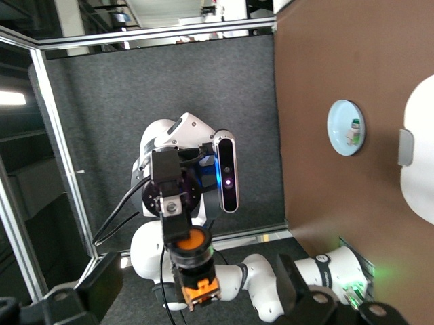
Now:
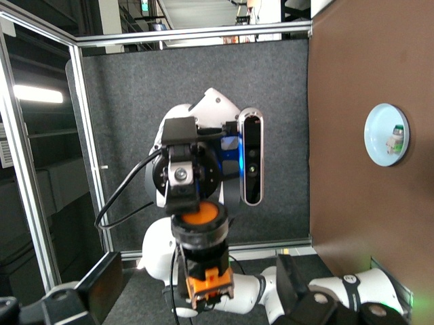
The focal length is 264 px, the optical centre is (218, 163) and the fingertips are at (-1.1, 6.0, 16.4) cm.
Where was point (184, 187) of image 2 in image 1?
[175, 218]
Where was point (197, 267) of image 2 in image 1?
[191, 280]
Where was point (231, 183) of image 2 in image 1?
[210, 192]
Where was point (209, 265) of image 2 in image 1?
[201, 278]
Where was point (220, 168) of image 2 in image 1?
[200, 183]
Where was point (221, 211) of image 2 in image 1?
[207, 235]
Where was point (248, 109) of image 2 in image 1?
[221, 132]
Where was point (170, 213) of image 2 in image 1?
[167, 242]
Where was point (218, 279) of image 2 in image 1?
[208, 286]
